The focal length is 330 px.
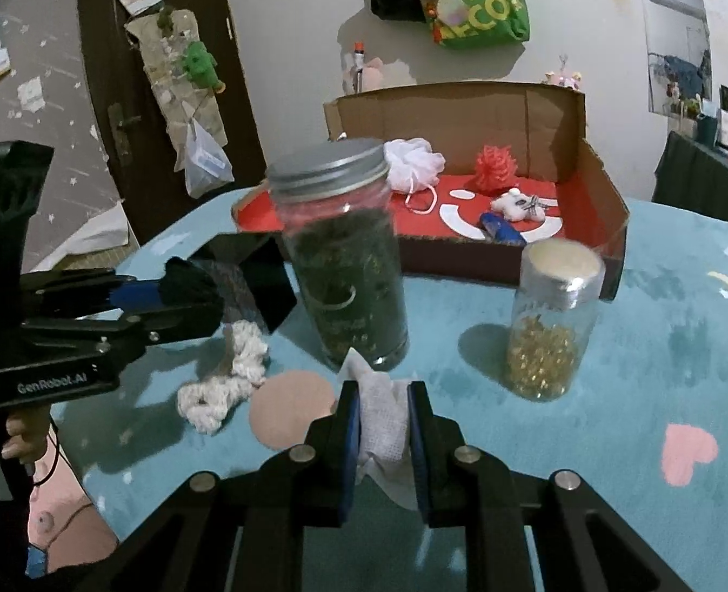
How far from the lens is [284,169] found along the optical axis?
0.440 feet

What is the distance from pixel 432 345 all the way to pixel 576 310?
0.333 ft

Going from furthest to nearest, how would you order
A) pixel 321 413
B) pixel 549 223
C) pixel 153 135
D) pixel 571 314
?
1. pixel 153 135
2. pixel 549 223
3. pixel 321 413
4. pixel 571 314

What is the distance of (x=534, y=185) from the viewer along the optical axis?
1.256 feet

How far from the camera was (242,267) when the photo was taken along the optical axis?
21.1 centimetres

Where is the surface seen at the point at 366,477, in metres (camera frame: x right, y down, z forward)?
(0.000, 0.088, 0.144)

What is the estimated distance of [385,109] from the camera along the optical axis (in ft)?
1.418

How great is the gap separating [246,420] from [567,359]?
18.4 cm

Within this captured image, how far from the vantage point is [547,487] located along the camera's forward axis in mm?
60

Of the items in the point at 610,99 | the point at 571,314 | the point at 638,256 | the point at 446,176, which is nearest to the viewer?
the point at 571,314

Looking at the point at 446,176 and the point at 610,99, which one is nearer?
the point at 446,176

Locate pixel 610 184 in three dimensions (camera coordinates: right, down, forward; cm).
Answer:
(19.2, -9.1, 19.7)

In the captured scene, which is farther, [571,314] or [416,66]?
[416,66]

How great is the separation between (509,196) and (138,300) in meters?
0.359

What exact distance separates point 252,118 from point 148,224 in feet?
2.523

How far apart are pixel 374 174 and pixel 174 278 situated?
0.377ft

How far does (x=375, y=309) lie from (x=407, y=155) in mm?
285

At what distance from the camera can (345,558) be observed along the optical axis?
0.112 meters

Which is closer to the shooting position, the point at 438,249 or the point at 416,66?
the point at 438,249

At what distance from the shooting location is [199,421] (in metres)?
0.172

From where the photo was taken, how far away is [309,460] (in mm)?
73

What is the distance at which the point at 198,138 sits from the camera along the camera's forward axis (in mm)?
1090

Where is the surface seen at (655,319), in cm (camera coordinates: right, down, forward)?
(21.5, 1.5, 17.4)
